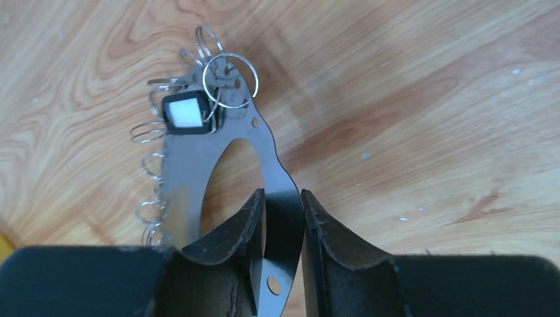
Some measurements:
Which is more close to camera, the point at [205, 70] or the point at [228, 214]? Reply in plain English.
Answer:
The point at [205, 70].
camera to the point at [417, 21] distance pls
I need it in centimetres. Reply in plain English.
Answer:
Around 11.8 cm.
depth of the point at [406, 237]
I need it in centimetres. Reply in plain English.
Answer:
Somewhere near 15.4 cm.
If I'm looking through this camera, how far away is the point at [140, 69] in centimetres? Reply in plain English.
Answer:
Around 17.1 cm.
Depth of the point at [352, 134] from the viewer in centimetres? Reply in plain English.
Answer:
Looks like 14.4 cm.
